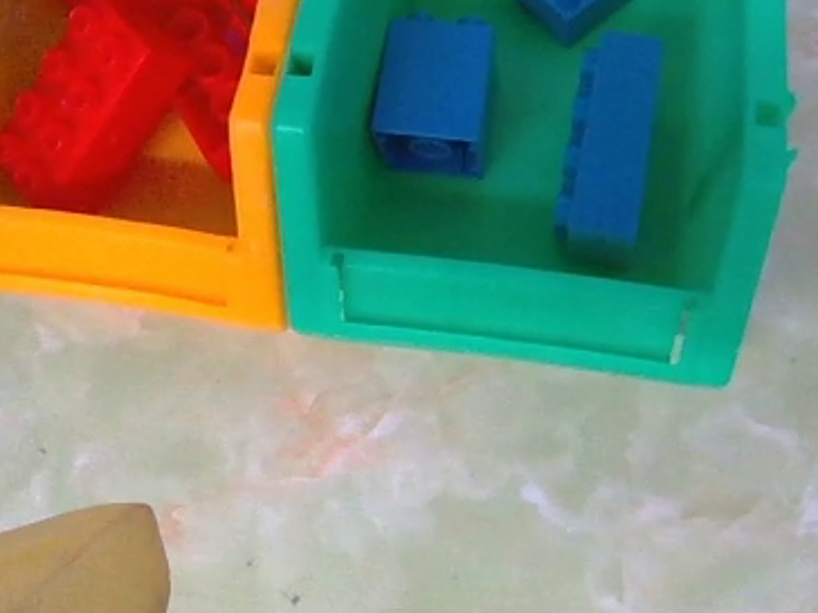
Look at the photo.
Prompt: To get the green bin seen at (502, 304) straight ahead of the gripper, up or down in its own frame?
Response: down

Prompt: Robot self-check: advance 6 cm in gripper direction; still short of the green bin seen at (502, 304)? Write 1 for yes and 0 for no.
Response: 1

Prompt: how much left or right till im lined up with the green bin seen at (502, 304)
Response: left by 0.3 cm

